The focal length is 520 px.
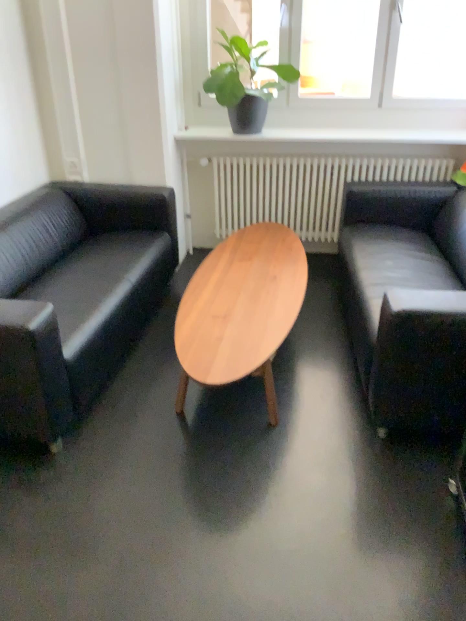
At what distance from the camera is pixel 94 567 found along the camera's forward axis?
5.52 ft

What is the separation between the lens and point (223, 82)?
11.5ft

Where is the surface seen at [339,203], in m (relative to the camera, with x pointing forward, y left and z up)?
(3.51, -0.72, 0.67)

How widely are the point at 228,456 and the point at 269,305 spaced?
700mm

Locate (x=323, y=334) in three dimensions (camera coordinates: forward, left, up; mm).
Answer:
(2947, -513, -175)

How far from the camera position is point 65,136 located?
3.38 m

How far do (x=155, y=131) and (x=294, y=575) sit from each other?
269 cm

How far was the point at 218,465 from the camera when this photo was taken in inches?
81.7

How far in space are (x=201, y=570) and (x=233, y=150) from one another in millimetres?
2826

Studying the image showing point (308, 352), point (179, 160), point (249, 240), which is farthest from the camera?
point (179, 160)

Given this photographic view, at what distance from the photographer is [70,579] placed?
1.64 m

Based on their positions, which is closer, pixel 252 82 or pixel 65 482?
pixel 65 482

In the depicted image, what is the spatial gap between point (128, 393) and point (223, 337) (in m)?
0.68

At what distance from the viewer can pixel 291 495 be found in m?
1.94

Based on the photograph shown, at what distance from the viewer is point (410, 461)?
2.09 meters

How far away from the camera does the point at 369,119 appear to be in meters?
3.57

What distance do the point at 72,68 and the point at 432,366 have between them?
8.88 ft

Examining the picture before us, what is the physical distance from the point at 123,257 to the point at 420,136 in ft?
6.93

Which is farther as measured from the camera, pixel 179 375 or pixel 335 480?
pixel 179 375

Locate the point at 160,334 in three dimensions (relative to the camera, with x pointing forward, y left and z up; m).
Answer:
(3.09, 0.42, -0.18)

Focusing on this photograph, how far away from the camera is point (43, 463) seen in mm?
2096

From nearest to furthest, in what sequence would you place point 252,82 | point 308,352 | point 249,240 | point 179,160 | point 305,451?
1. point 305,451
2. point 308,352
3. point 249,240
4. point 252,82
5. point 179,160

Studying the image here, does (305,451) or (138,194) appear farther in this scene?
(138,194)
